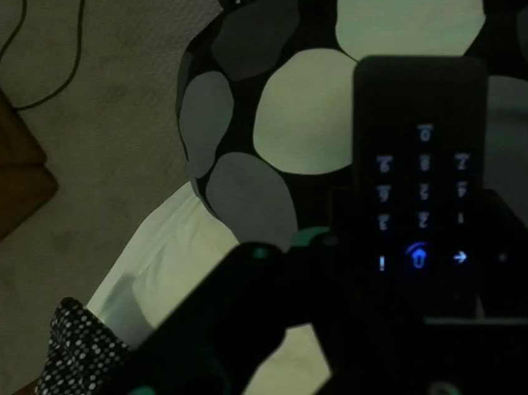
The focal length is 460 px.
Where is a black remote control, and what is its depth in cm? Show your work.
Pixel: (420, 96)
Endpoints: (416, 284), (421, 57)
Size in the image = √((421 − 416)² + (284 − 57)²) = 227 px
Physical size ≈ 7.4 cm
Distance = focal length × physical size / size in the image = 460 × 7.4 / 227 = 15.0 cm
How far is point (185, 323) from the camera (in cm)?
9.4
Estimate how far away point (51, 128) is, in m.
1.33
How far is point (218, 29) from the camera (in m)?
0.38
